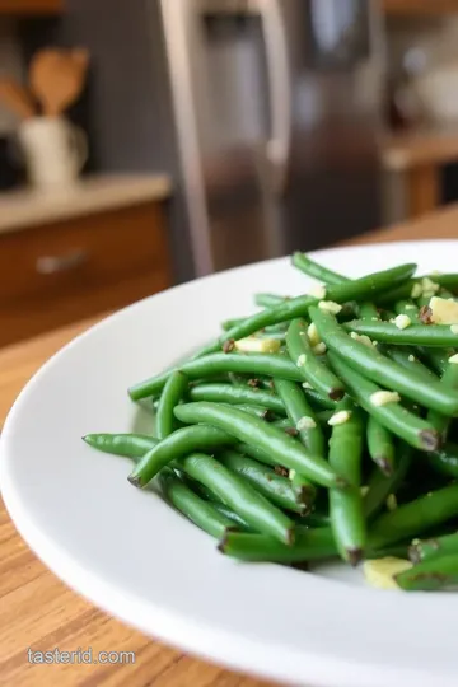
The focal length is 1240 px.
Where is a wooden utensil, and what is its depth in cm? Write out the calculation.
Position in the image: (57, 78)
Opposite edges: (43, 113), (70, 50)
Apparent size = √((70 - 43)² + (113 - 50)²) = 69 px
True size ≈ 11.0 cm
Distance from the camera = focal length × true size / apparent size = 1240 × 11.0 / 69 = 197.7 cm
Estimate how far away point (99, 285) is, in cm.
190.2
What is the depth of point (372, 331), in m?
0.779
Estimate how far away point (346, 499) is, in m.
0.666
